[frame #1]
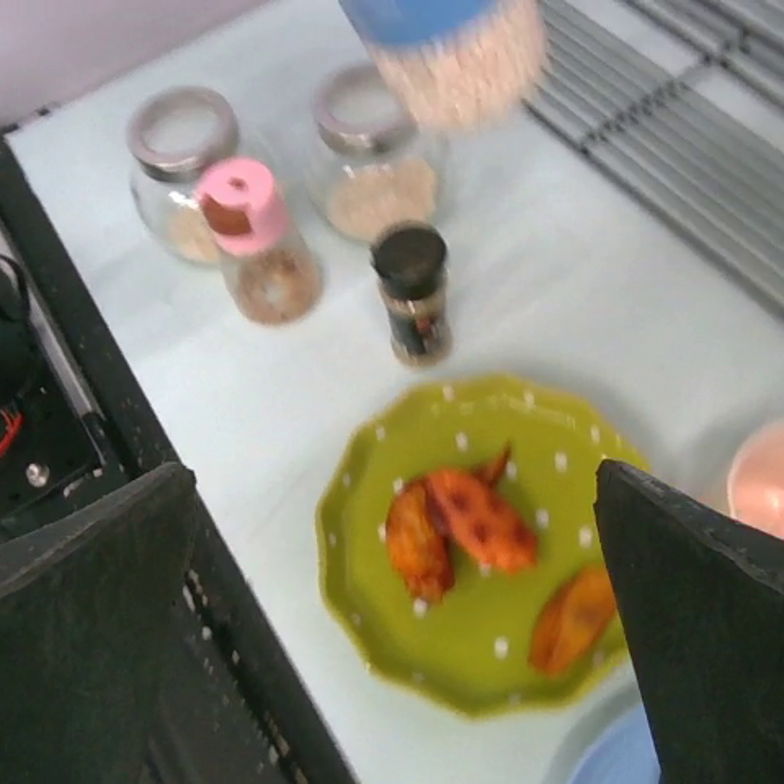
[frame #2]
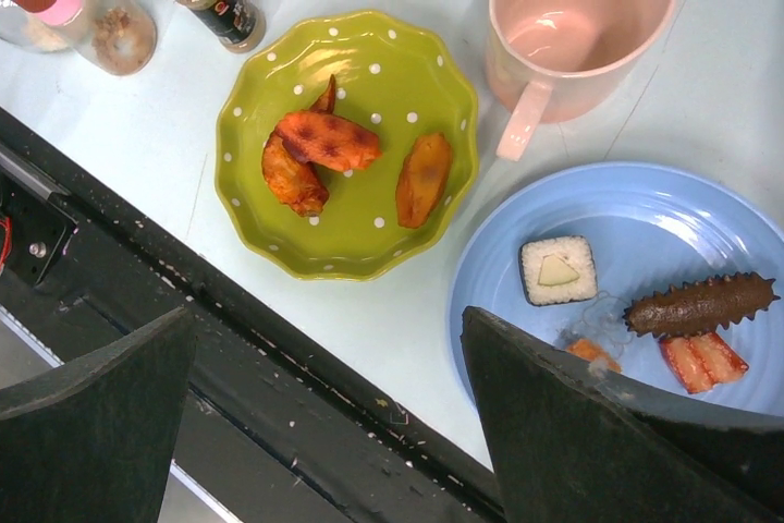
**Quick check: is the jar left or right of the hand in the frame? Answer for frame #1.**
Left

